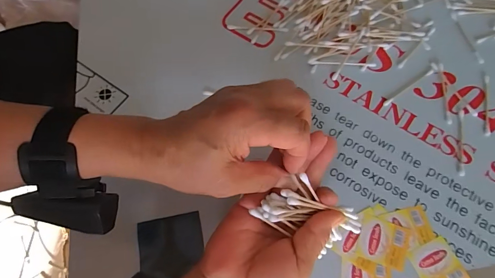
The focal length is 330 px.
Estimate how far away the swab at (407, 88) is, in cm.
35.9
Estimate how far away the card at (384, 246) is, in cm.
30.0
